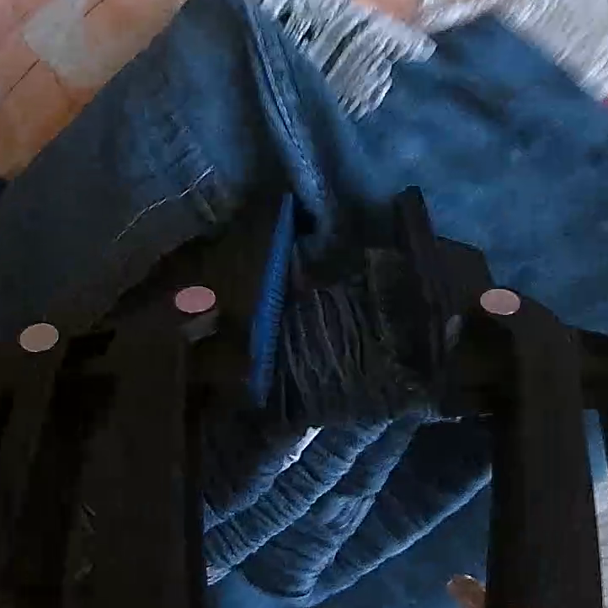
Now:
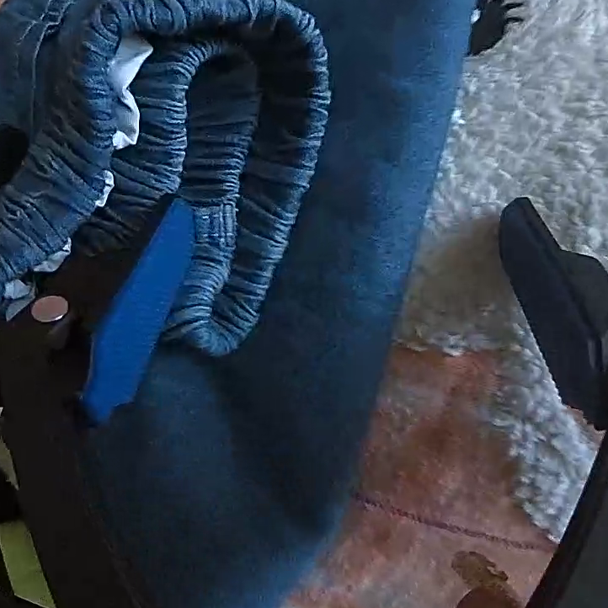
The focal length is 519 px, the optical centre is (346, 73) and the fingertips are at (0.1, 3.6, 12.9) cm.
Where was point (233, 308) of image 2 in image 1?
[340, 575]
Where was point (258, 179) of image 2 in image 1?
[412, 497]
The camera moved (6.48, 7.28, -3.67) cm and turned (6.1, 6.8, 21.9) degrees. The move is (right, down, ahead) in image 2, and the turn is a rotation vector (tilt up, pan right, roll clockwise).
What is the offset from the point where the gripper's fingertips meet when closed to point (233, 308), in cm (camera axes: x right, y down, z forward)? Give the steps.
Match in image 1: (340, 575)
Lens distortion: too large to triangulate
Depth by eye ≈ 11.0 cm
Right of the camera ≈ -2.6 cm
Down from the camera ≈ 5.5 cm
Offset = (right, down, depth) - fingertips = (-2.6, 5.5, 11.0) - (0.1, 3.6, 12.9) = (-2.7, 1.9, -1.9) cm
Is that point where the fingertips would close? maybe
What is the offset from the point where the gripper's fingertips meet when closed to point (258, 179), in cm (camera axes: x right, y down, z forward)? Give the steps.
Match in image 1: (412, 497)
Lens distortion: too large to triangulate
Depth by eye ≈ 11.9 cm
Right of the camera = (x - centre x) × depth / focal length = (258 - 346) × 11.9 / 519 = -2.0 cm
Down from the camera = (y - centre y) × depth / focal length = (179 - 73) × 11.9 / 519 = 2.4 cm
Offset = (right, down, depth) - fingertips = (-2.0, 2.4, 11.9) - (0.1, 3.6, 12.9) = (-2.1, -1.2, -1.0) cm
Is that point where the fingertips would close? maybe
